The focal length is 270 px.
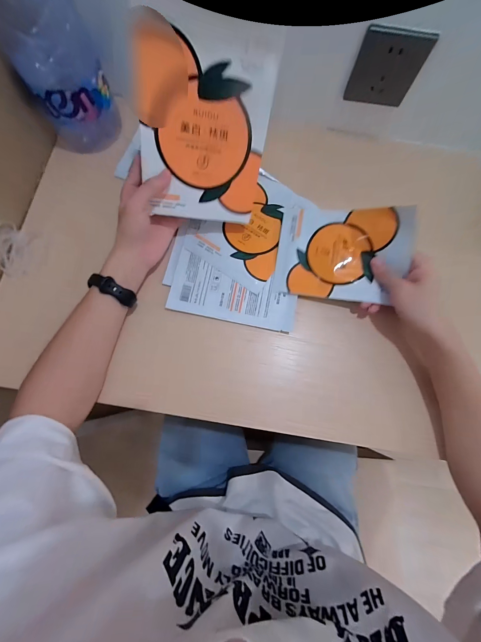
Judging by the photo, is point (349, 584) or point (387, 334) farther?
point (387, 334)

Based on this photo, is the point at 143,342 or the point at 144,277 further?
the point at 143,342

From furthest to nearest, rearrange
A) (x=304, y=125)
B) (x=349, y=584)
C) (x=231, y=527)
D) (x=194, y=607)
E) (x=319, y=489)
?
(x=319, y=489) > (x=304, y=125) > (x=231, y=527) > (x=349, y=584) > (x=194, y=607)

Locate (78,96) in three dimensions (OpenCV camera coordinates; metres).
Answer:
(-0.214, -0.296, 0.359)

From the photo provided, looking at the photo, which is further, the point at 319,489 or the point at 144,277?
the point at 319,489

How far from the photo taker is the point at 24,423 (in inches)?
10.67

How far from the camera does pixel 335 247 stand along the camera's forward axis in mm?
379

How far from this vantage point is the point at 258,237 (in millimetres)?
405

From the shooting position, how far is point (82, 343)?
0.328 metres

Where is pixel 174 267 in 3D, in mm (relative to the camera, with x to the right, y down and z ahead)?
(-96, -77, 394)

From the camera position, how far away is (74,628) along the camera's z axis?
169 mm

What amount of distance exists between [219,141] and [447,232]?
439 mm

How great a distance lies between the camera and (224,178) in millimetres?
340

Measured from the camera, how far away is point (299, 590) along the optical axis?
1.044 feet

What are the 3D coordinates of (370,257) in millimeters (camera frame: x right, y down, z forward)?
(177, -86, 370)

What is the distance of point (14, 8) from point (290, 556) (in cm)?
71.9

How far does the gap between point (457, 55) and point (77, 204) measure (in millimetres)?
723

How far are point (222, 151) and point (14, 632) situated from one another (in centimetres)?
42.8

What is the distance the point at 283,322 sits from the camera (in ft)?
1.265

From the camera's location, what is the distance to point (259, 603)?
11.12 inches

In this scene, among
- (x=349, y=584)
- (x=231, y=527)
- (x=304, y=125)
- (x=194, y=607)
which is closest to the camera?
(x=194, y=607)

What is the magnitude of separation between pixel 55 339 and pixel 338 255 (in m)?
0.376

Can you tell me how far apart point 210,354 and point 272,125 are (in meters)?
0.391
